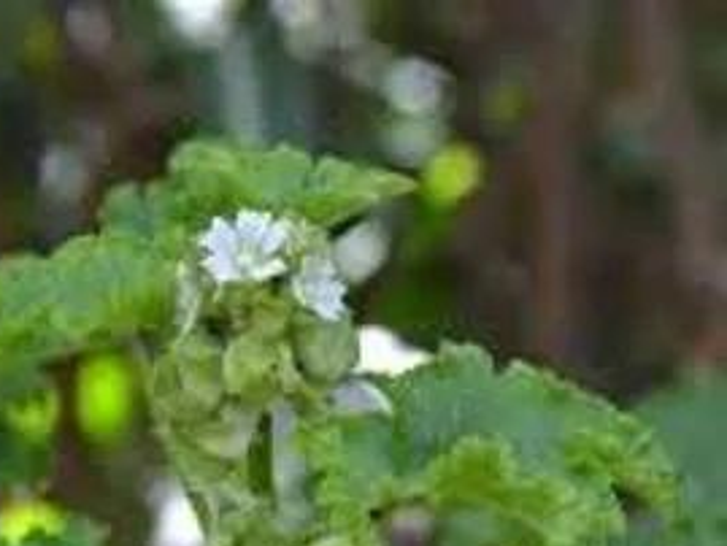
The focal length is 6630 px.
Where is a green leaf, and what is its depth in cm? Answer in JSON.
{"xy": [498, 463], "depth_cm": 67.9}
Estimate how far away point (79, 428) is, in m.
1.02
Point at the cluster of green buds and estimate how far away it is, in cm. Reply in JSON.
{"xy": [252, 333], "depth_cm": 68.5}
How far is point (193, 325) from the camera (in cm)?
69.0
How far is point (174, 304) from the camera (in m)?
0.70
